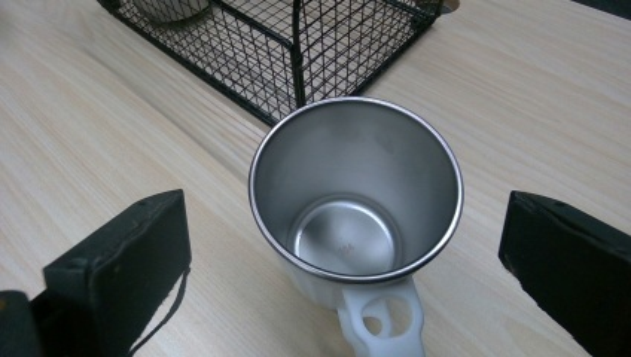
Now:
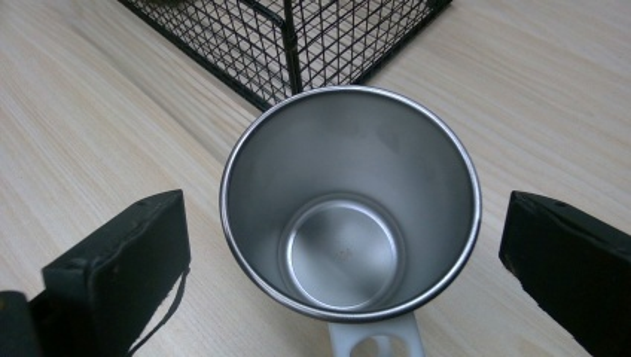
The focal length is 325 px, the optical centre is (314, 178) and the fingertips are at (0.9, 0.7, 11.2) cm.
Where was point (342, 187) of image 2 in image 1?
[344, 188]
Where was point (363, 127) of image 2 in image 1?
[364, 132]
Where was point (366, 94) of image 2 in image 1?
[366, 103]
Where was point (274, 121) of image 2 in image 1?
[288, 128]
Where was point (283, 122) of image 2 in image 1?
[296, 129]
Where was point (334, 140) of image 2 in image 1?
[338, 145]
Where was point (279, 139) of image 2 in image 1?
[292, 144]
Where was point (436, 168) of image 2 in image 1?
[426, 163]
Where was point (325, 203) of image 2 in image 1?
[328, 203]
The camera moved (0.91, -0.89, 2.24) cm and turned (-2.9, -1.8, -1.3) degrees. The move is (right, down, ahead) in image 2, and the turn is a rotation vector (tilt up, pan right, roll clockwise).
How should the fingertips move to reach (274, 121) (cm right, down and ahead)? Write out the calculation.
Same point in image 1: (288, 128)
Lens distortion: small
With the camera's turn undone = (288, 128) rotated by (2.9, 1.8, 1.3) degrees = (299, 111)
Shift in x = 299 - 274 = 25 px
Pixels from centre = 299 - 314 = -15 px
Depth = (focal length * move right - pixels from centre * move ahead) / shift = (325 * 0.91 - (-15) * 2.24) / 25 = (295.75 - (-33.6)) / 25 = 329.35 / 25 = 13.2 cm
Right of the camera = (x - centre x) * depth / focal length = (274 - 314) * 13.2 / 325 = -1.6 cm
Down from the camera = (y - centre y) * depth / focal length = (121 - 178) * 13.2 / 325 = -2.3 cm
Offset = (right, down, depth) - fingertips = (-1.6, -2.3, 13.2) - (0.9, 0.7, 11.2) = (-2.5, -3.0, 2.0) cm
Between the fingers? no
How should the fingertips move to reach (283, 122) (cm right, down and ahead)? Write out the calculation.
Same point in image 1: (296, 129)
Lens distortion: small
With the camera's turn undone = (296, 129) rotated by (2.9, 1.8, 1.3) degrees = (307, 112)
Shift in x = 307 - 283 = 24 px
Pixels from centre = 307 - 314 = -7 px
Depth = (focal length * move right - pixels from centre * move ahead) / shift = (325 * 0.91 - (-7) * 2.24) / 24 = (295.75 - (-15.68)) / 24 = 311.43 / 24 = 13.0 cm
Right of the camera = (x - centre x) * depth / focal length = (283 - 314) * 13.0 / 325 = -1.2 cm
Down from the camera = (y - centre y) * depth / focal length = (122 - 178) * 13.0 / 325 = -2.2 cm
Offset = (right, down, depth) - fingertips = (-1.2, -2.2, 13.0) - (0.9, 0.7, 11.2) = (-2.1, -2.9, 1.8) cm
Between the fingers? no
